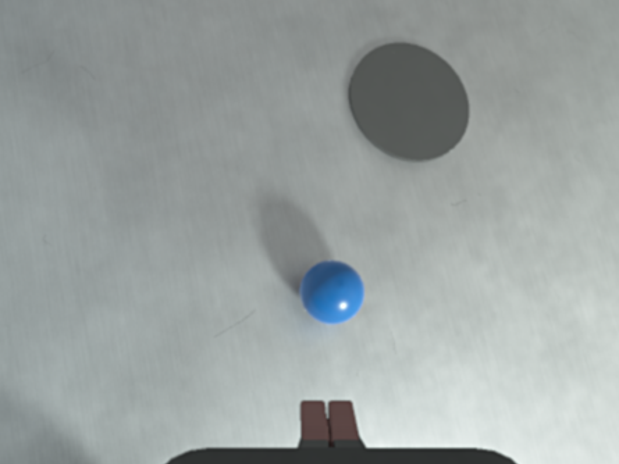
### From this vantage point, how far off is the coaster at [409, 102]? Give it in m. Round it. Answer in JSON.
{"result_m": 0.34}

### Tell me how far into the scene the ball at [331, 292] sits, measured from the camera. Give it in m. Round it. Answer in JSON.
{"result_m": 0.25}

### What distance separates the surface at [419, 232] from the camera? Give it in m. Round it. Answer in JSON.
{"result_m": 0.32}

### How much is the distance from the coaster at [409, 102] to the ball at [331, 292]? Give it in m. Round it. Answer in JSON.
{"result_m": 0.17}

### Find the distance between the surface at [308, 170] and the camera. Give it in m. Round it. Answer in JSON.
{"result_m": 0.31}

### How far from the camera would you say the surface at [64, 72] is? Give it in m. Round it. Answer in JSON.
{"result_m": 0.29}

